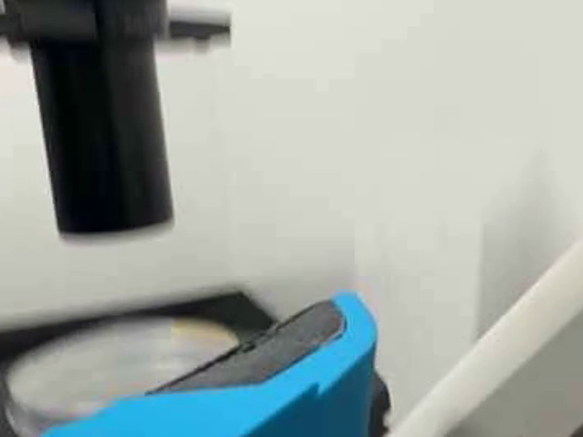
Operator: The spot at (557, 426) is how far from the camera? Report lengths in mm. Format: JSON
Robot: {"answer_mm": 190}
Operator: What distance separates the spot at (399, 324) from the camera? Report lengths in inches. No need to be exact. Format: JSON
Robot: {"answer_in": 22}
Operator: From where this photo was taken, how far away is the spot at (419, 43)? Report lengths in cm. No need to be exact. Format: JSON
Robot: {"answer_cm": 48}
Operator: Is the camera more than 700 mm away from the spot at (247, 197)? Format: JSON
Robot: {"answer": true}
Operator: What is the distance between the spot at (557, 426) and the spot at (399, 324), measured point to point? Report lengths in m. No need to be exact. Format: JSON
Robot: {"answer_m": 0.38}
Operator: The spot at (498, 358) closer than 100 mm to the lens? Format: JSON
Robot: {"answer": false}
